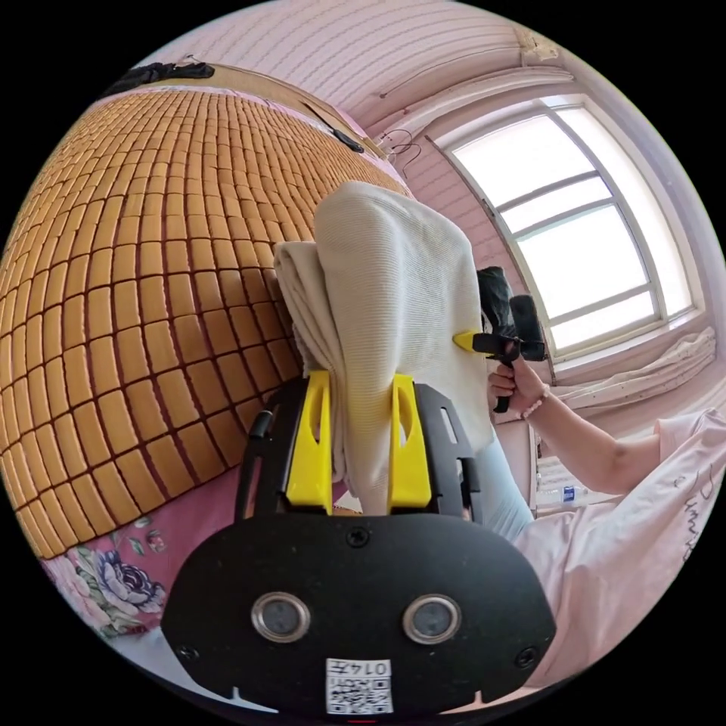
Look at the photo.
nearer of pixel x=277, y=439 and pixel x=212, y=320 - Pixel x=277, y=439.
nearest to cam (pixel x=549, y=307|pixel x=231, y=404) - Pixel x=231, y=404.
pixel x=197, y=303 observed depth - 135 mm.
distance camera to pixel x=280, y=324 - 191 mm.
depth at pixel x=512, y=445 - 1159 mm.
